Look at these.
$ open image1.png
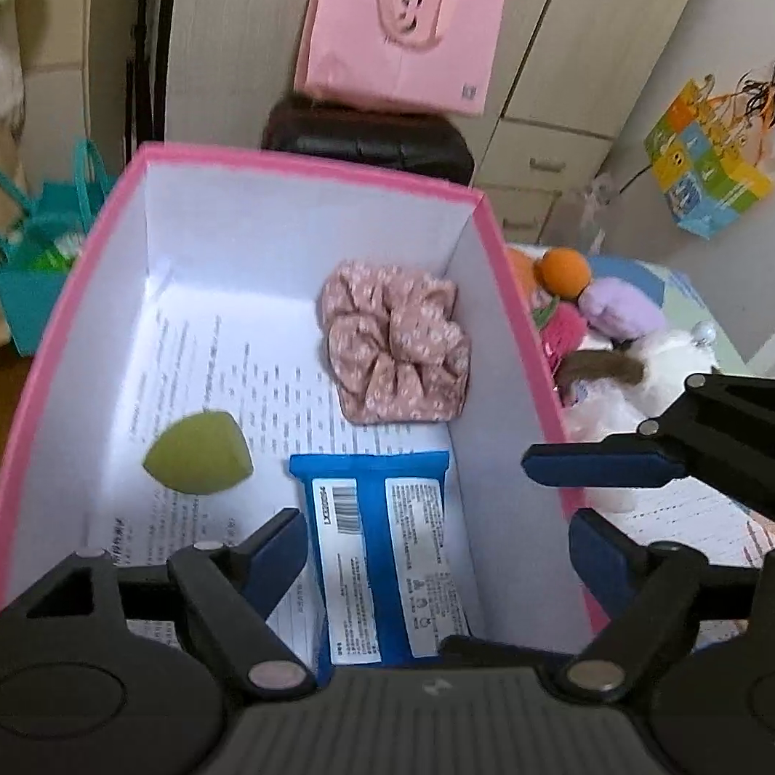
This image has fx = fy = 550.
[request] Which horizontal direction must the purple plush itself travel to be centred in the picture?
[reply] left
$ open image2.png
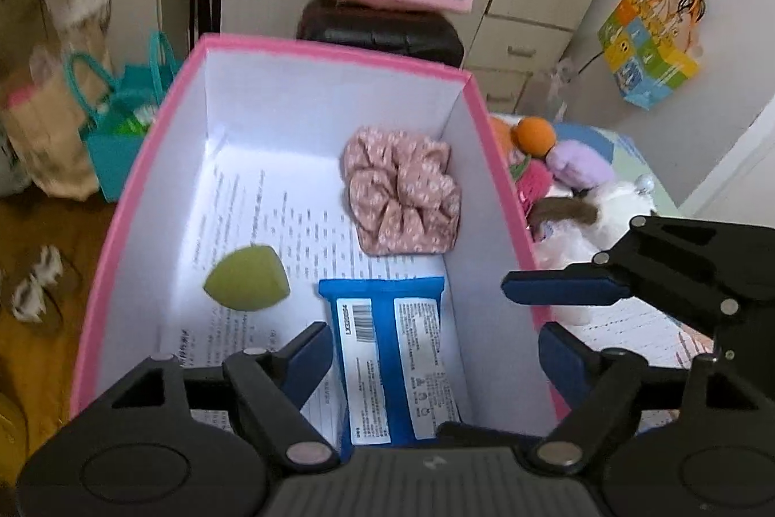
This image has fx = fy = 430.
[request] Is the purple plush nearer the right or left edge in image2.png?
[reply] right
